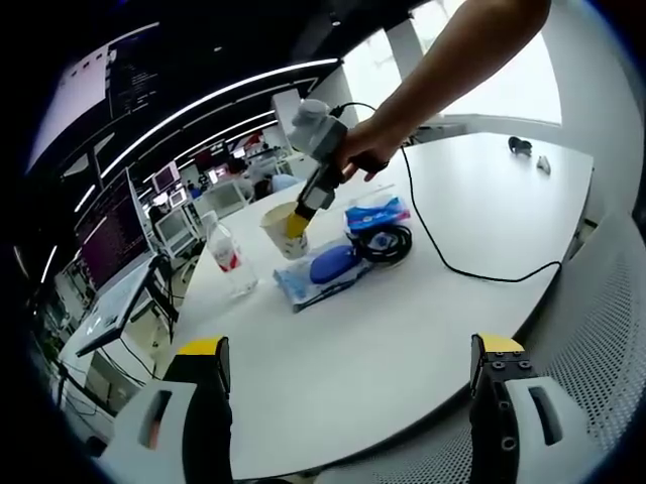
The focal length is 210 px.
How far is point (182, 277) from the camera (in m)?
2.349
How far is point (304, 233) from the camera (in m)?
0.355
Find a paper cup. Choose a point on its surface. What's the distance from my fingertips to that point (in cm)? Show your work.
Where the fingertips would meet: pixel (338, 331), depth ≈ 12.4 cm
Paper cup: pixel (275, 221), depth ≈ 33.5 cm
Ahead = object depth - fingertip depth = 33.5 - 12.4 = 21.1 cm
Right of the fingertips ≈ -10.8 cm
Down from the fingertips ≈ -9.6 cm
Straight-line distance = sqrt(ahead^2 + right^2 + down^2) = sqrt(21.1^2 + (-10.8)^2 + (-9.6)^2) = 25.6 cm
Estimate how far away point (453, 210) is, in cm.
44.9
